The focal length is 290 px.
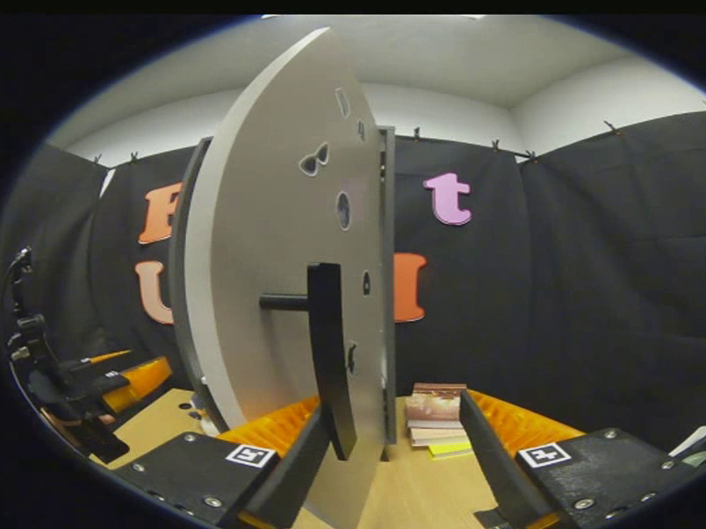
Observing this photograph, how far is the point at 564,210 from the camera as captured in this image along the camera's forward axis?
78.6 cm

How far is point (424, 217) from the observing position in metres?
0.930

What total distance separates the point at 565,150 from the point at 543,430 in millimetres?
1175

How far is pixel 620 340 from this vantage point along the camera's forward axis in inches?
20.39

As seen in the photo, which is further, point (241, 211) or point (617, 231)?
point (617, 231)

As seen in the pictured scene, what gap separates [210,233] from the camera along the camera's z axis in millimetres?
103

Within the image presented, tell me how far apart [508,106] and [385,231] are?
90.99 inches

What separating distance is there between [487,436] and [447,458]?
609 mm

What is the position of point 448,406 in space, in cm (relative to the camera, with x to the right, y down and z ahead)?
(23.6, 41.7, 60.4)

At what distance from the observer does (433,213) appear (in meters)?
0.932

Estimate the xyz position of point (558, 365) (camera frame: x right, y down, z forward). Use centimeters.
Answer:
(72.1, 39.8, 73.0)

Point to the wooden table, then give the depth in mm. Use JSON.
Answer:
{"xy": [414, 494], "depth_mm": 369}

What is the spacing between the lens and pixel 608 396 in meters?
0.499

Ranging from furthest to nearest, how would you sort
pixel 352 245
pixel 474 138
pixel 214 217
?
pixel 474 138 → pixel 352 245 → pixel 214 217

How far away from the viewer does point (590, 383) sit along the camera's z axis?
1.906 ft

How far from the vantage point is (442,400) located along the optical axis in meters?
0.643

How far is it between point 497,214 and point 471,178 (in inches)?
7.36

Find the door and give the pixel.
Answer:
(274,258)

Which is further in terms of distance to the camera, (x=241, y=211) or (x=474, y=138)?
(x=474, y=138)
